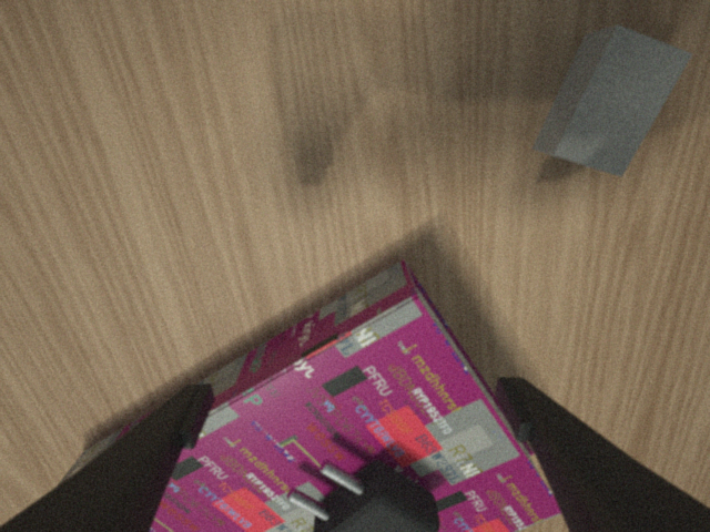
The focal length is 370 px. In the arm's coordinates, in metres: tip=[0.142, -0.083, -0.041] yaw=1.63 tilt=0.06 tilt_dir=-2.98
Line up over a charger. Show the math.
Charger: pixel (371, 502)
Going straight down, the gripper lands at: (353, 280)
Gap right in the picture: about 0.005 m
Gap up in the picture: about -0.062 m
Picture right, in the arm's axes = (cos(yaw), sin(yaw)) = (cos(1.63), sin(1.63)) = (-0.059, 0.998)
Picture up, in the arm's axes = (-sin(yaw), cos(yaw)) = (-0.998, -0.059)
Move = gap right * picture right + gap up * picture up = 0.005 * (-0.059, 0.998) + (-0.062) * (-0.998, -0.059) = (0.062, 0.009) m
Goal = tip + move = (0.142, -0.083) + (0.062, 0.009) = (0.204, -0.074) m
Distance to move = sqrt(0.062^2 + 0.009^2) = 0.063 m
Already lined up (within 0.02 m)? 0.063 >= 0.02, so no
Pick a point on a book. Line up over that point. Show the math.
Book: pixel (352, 417)
Going straight down, the gripper lands at: (353, 280)
Gap right in the picture: about 0.000 m
Gap up in the picture: about -0.040 m
Picture right, in the arm's axes = (cos(yaw), sin(yaw)) = (cos(1.63), sin(1.63)) = (-0.059, 0.998)
Picture up, in the arm's axes = (-sin(yaw), cos(yaw)) = (-0.998, -0.059)
Move = gap right * picture right + gap up * picture up = 0.000 * (-0.059, 0.998) + (-0.040) * (-0.998, -0.059) = (0.040, 0.002) m
Goal = tip + move = (0.142, -0.083) + (0.040, 0.002) = (0.182, -0.081) m
Distance to move = sqrt(0.040^2 + 0.002^2) = 0.040 m
Already lined up (within 0.02 m)? 0.040 >= 0.02, so no
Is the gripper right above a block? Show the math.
Block: pixel (610, 99)
Going straight down, the gripper lands at: (353, 280)
Gap right in the picture: about 0.074 m
Gap up in the picture: about 0.063 m
Picture right, in the arm's axes = (cos(yaw), sin(yaw)) = (cos(1.63), sin(1.63)) = (-0.059, 0.998)
Picture up, in the arm's axes = (-sin(yaw), cos(yaw)) = (-0.998, -0.059)
Move = gap right * picture right + gap up * picture up = 0.074 * (-0.059, 0.998) + 0.063 * (-0.998, -0.059) = (-0.067, 0.070) m
Goal = tip + move = (0.142, -0.083) + (-0.067, 0.070) = (0.075, -0.013) m
Distance to move = sqrt((-0.067)^2 + 0.070^2) = 0.097 m
Lined up (within 0.02 m)? 0.097 >= 0.02, so no
